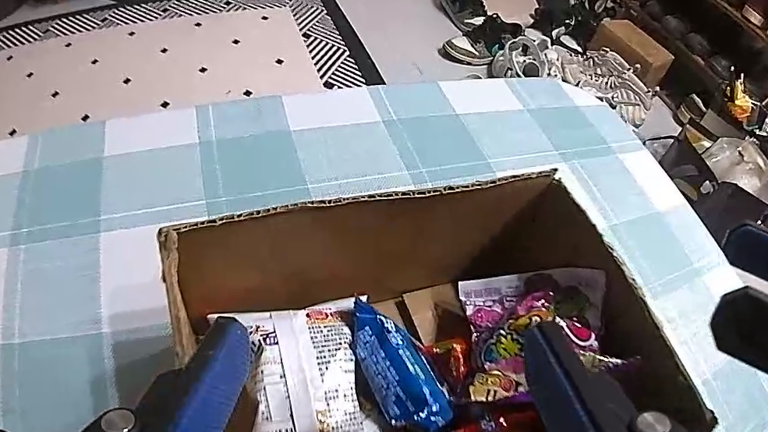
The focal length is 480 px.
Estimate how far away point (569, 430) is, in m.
0.081
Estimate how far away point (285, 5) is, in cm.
136.6
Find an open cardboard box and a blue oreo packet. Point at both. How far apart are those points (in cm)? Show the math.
Open cardboard box: pixel (369, 242), depth ≈ 23.1 cm
Blue oreo packet: pixel (400, 374), depth ≈ 20.5 cm
Difference in the image plane ≈ 6.0 cm
Depth difference = 23.1 - 20.5 = 2.6 cm
Distance = sqrt(difference in the image plane^2 + depth difference^2) = sqrt(6.0^2 + 2.6^2) = 6.5 cm
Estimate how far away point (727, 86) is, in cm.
101.1
